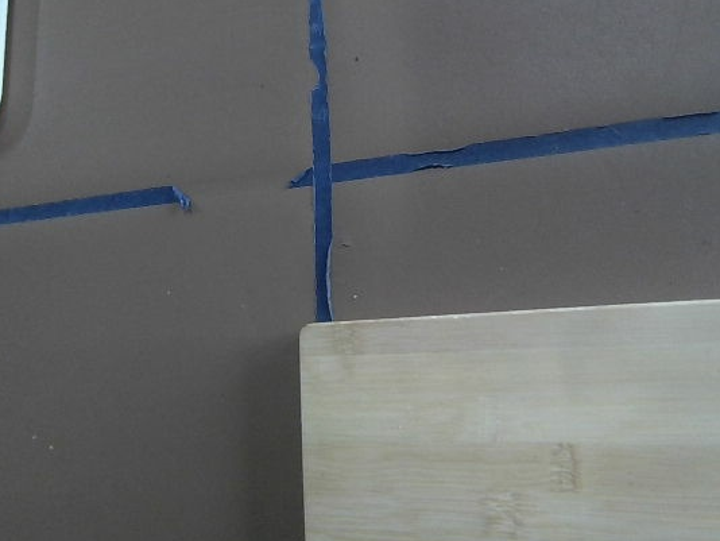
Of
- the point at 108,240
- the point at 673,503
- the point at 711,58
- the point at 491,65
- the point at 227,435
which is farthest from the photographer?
the point at 108,240

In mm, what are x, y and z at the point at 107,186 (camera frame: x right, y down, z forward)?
(-148, -49, 367)

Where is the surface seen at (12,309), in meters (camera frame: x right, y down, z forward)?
(-0.211, 0.024, 0.384)

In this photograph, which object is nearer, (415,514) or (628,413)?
(628,413)

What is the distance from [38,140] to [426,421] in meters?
0.296

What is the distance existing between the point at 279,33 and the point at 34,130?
17.4 cm

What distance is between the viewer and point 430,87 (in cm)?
30.2

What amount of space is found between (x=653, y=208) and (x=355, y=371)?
0.149 meters

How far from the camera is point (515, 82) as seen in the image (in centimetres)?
28.8

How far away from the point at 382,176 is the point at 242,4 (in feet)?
0.436

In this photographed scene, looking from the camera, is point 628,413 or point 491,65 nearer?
point 628,413

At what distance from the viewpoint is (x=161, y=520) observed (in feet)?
1.098

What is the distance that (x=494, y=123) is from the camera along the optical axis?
0.290m

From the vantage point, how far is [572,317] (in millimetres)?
256

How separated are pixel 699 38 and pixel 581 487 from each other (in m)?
0.196

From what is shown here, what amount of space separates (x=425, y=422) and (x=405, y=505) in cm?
3.6

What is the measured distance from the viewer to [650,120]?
0.872ft

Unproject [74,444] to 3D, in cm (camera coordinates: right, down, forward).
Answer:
(-16.1, 9.8, 35.9)

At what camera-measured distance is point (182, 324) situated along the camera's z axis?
0.341m

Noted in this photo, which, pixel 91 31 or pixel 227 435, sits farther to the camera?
pixel 91 31

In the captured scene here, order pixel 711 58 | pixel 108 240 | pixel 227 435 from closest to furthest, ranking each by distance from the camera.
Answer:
pixel 711 58 < pixel 227 435 < pixel 108 240

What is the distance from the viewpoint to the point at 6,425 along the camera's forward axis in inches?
14.87

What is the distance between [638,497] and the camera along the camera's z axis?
0.240 meters
